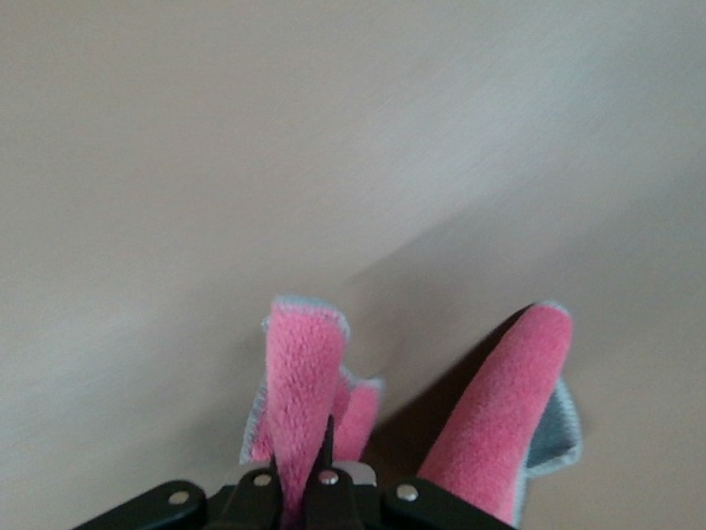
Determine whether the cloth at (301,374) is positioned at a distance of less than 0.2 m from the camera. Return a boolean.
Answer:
true
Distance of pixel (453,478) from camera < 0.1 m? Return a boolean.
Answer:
false
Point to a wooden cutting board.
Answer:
I don't see any wooden cutting board in this image.
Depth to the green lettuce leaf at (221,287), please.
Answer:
I can't answer that: there isn't a green lettuce leaf in the photo.
